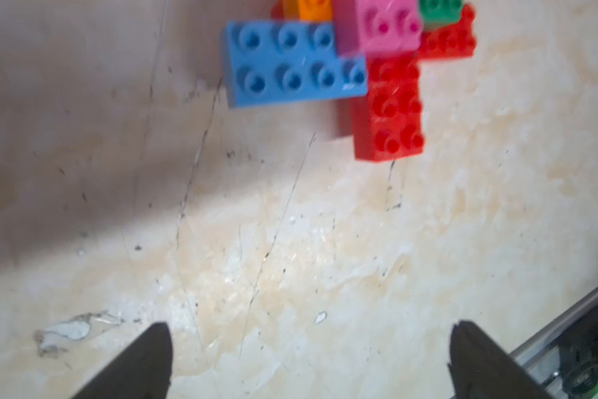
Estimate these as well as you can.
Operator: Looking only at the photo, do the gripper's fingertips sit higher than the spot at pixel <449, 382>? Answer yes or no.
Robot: yes
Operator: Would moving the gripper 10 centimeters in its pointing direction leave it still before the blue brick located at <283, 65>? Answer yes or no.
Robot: no
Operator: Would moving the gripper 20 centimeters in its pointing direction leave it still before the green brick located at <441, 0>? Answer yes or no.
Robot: no
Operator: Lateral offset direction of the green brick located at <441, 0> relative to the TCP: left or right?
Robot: right
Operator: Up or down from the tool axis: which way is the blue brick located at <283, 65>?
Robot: up
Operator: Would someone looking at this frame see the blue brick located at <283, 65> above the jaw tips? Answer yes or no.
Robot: yes
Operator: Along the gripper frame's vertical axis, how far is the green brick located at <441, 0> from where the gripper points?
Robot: up: 7.7 centimeters
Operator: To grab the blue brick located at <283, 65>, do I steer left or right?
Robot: left
